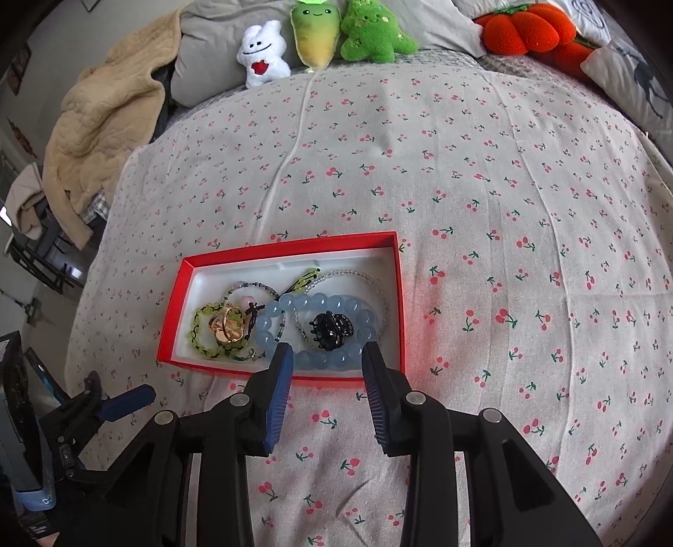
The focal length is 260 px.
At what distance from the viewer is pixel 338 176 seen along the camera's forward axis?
0.870 feet

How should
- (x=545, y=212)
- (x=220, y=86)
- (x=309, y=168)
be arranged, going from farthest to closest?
1. (x=220, y=86)
2. (x=309, y=168)
3. (x=545, y=212)

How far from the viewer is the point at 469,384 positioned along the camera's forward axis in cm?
14.8

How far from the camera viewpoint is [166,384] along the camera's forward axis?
0.678 feet

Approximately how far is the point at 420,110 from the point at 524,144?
147mm

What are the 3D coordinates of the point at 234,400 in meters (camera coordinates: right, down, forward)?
(-0.033, 0.042, 0.073)

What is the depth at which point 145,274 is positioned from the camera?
28.7 centimetres

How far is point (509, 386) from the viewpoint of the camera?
139 millimetres

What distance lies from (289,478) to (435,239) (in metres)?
0.228

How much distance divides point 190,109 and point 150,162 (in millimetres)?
379

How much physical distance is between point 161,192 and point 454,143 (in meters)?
0.498

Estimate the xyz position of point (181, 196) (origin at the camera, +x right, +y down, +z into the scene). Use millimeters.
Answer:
(-249, -127, 351)

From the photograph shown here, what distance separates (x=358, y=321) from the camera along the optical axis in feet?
0.522

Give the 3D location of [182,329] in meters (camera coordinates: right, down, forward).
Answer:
(-0.127, 0.046, 0.183)

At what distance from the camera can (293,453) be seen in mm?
157

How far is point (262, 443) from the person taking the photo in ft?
0.200

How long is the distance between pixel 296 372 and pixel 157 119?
37.85 inches

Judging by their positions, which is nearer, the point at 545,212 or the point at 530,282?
the point at 530,282

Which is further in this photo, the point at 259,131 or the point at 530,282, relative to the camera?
the point at 259,131

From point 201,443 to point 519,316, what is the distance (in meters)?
0.209

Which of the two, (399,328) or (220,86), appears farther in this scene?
(220,86)

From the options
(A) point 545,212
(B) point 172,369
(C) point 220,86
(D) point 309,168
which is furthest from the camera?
(C) point 220,86

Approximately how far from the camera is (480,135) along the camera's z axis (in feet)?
0.851
